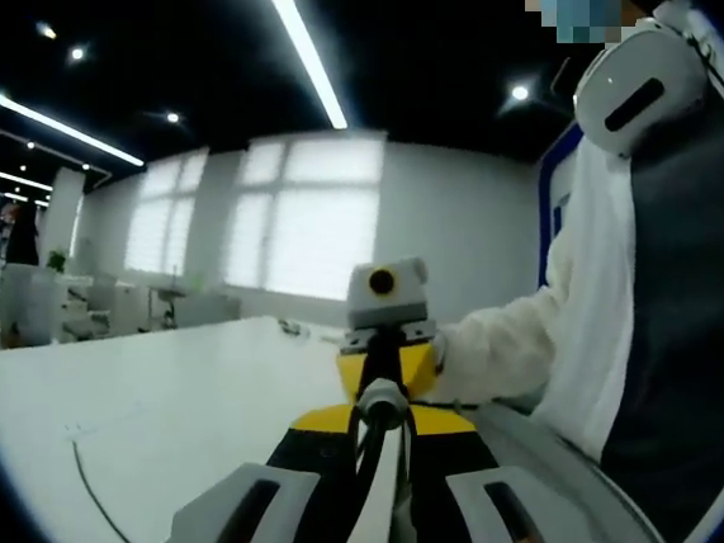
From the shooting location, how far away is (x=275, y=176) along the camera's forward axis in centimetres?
264.1

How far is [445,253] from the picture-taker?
237.4 centimetres

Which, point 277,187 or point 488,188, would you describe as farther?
point 277,187

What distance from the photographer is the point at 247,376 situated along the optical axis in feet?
2.598

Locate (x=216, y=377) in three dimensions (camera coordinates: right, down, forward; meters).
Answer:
(-0.473, 0.329, 0.718)

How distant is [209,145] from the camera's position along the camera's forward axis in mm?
2749

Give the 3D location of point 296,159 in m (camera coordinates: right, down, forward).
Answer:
(-0.714, -1.197, 2.630)

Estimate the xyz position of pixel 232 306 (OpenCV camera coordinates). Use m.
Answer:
(-1.344, 0.345, 2.534)

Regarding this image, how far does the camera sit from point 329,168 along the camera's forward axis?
257.6 cm

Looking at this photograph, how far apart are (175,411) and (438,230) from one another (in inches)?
93.18

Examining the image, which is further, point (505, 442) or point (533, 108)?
point (533, 108)

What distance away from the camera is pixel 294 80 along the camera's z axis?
2.025 metres

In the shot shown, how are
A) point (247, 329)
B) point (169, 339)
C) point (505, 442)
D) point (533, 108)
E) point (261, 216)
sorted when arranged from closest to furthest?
point (505, 442) → point (169, 339) → point (247, 329) → point (533, 108) → point (261, 216)

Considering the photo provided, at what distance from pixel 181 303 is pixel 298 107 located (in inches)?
89.73

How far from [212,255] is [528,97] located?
11.581ft

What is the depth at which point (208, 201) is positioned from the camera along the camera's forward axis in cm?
273.5

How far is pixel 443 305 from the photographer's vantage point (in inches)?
92.28

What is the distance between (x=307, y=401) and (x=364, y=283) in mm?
579

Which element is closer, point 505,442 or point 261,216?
point 505,442

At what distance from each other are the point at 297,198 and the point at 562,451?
273.4 cm

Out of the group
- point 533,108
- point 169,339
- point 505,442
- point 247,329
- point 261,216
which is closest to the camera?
point 505,442

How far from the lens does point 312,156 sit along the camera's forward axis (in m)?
2.610

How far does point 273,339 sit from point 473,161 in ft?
7.936
